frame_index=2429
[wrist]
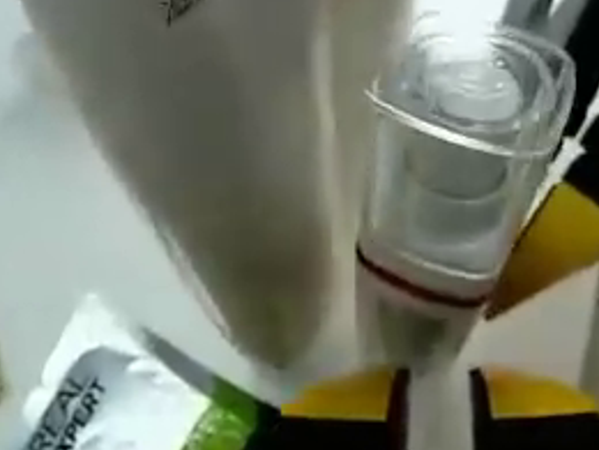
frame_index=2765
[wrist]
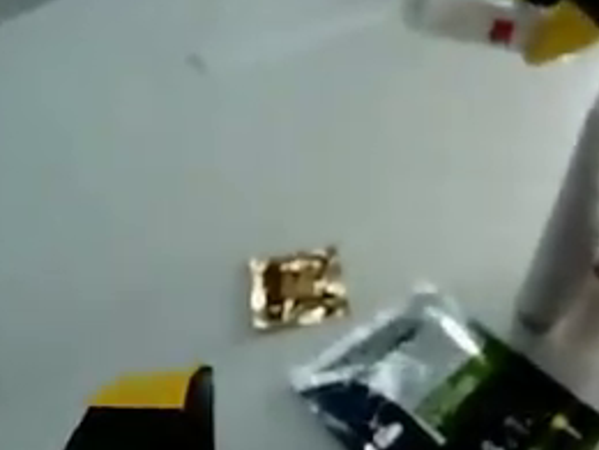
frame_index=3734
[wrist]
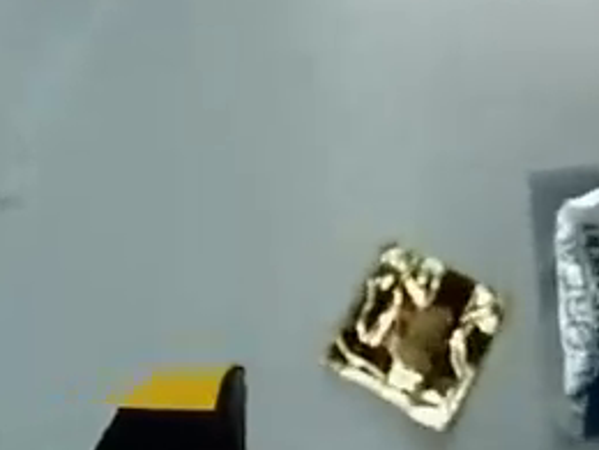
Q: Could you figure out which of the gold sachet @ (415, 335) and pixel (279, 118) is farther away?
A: pixel (279, 118)
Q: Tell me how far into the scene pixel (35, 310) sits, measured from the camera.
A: about 12 inches
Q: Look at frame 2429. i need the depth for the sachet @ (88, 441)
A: about 6 inches
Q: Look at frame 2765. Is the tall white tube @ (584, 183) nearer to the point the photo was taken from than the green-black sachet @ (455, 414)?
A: yes
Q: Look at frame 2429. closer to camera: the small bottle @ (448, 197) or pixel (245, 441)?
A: the small bottle @ (448, 197)
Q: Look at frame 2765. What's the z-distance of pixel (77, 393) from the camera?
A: about 11 inches
